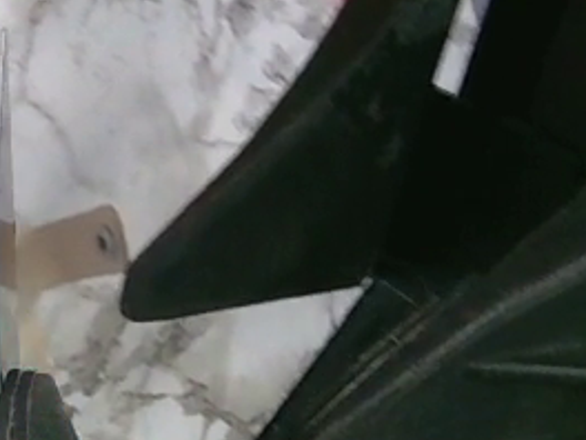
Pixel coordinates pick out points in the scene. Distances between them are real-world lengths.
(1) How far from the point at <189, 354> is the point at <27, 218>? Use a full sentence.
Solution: The distance of the point at <27, 218> from the point at <189, 354> is about 9.7 cm.
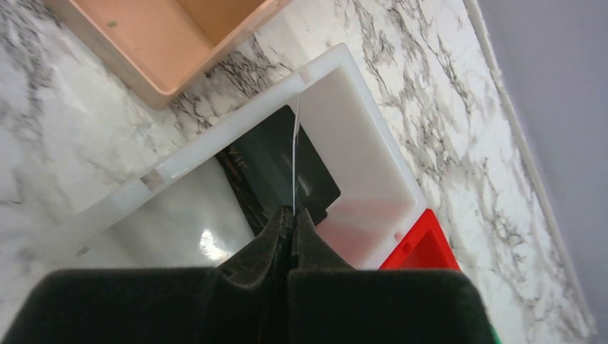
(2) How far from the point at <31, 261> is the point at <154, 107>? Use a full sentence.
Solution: The distance of the point at <154, 107> from the point at <31, 261> is about 10.5 cm.
